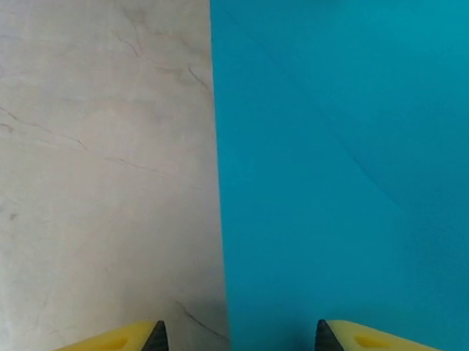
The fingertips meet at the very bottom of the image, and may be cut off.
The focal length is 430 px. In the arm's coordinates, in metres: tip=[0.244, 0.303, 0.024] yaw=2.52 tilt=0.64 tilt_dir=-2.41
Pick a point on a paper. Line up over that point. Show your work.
Paper: at (380, 171)
Going straight down, the gripper lands at: (236, 336)
Offset right in the picture ≈ 0.037 m
Offset up in the picture ≈ 0.039 m
Picture right, in the arm's axes = (cos(yaw), sin(yaw)) = (cos(2.52), sin(2.52)) = (-0.813, 0.582)
Picture up, in the arm's axes = (-sin(yaw), cos(yaw)) = (-0.582, -0.813)
Move = offset right * picture right + offset up * picture up = 0.037 * (-0.813, 0.582) + 0.039 * (-0.582, -0.813) = (-0.053, -0.010) m
New position = tip + move = (0.244, 0.303) + (-0.053, -0.010) = (0.191, 0.293) m
Distance to move = sqrt((-0.053)^2 + (-0.010)^2) = 0.054 m
Already lined up (within 0.02 m)? 0.054 >= 0.02, so no
